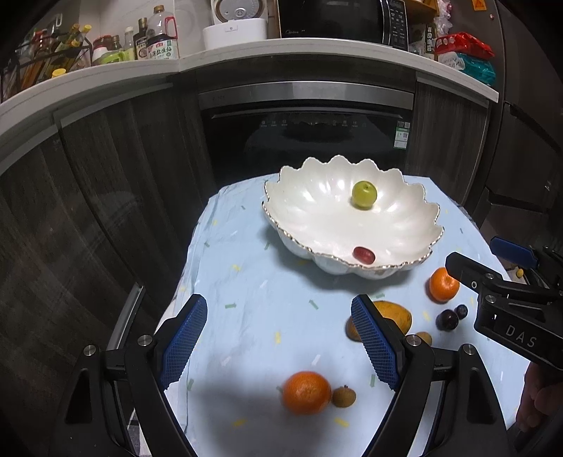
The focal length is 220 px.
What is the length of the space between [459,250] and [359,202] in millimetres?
213

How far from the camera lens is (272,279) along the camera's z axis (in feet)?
0.928

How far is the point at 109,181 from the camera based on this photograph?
0.266 meters

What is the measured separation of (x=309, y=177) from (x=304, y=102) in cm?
23.8

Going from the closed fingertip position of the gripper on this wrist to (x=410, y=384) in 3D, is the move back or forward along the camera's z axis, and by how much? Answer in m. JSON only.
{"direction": "back", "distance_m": 0.082}

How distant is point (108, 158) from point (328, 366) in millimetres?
430

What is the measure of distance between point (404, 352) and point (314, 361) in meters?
0.162

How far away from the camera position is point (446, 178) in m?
0.554

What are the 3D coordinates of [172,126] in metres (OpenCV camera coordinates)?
(-0.265, -0.280, 0.438)

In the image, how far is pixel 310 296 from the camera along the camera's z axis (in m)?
0.262

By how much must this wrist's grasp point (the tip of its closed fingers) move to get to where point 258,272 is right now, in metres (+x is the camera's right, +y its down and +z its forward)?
(-0.027, 0.010, 0.162)

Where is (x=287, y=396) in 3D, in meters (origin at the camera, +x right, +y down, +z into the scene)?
(0.007, 0.138, 0.153)

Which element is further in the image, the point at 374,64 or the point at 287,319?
the point at 374,64

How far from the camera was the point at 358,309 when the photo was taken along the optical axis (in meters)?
0.103

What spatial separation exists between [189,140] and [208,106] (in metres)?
0.112

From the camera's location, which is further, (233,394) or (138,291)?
(138,291)

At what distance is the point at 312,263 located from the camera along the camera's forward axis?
30.1cm

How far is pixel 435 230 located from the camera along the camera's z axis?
253mm

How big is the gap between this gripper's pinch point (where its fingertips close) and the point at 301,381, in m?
0.096

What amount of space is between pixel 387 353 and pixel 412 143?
643 millimetres

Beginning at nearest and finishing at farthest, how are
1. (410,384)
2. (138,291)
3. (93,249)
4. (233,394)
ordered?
(410,384) → (233,394) → (93,249) → (138,291)

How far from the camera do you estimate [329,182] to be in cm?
40.7

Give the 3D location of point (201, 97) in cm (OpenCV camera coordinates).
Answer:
(-20.3, -37.4, 45.4)

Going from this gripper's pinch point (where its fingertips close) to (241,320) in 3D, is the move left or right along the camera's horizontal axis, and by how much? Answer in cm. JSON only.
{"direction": "left", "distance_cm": 4.4}

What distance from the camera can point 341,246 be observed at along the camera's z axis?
312 mm

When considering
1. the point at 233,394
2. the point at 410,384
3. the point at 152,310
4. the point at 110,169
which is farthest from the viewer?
the point at 152,310
